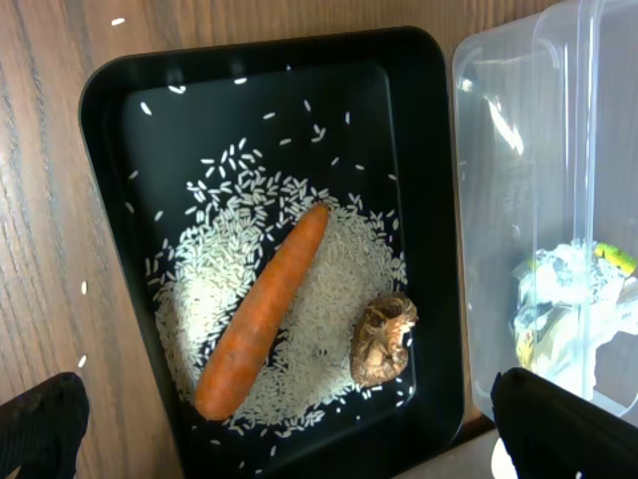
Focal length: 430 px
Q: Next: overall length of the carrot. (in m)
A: Approximately 0.128 metres.
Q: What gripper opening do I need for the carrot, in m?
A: Approximately 0.024 metres.
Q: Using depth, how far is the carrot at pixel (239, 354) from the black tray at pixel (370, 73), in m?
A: Approximately 0.180 metres.
